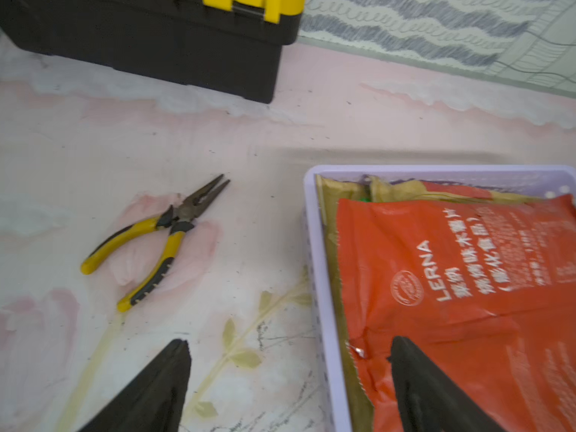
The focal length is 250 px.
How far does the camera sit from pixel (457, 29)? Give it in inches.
Pixel (457, 29) appears at a camera distance of 16.5 inches.
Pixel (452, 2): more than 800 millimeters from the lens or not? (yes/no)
No
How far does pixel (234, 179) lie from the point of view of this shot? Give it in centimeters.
In camera coordinates, pixel (234, 179) has a depth of 30.9 centimeters.
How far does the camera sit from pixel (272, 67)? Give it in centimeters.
From the lens, pixel (272, 67) is about 28.0 centimeters away.
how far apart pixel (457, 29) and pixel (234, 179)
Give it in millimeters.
Straight-line distance, pixel (457, 29) to pixel (234, 179): 448 millimeters.
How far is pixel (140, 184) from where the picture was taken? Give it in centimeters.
Pixel (140, 184) lies at roughly 28.9 centimeters from the camera.
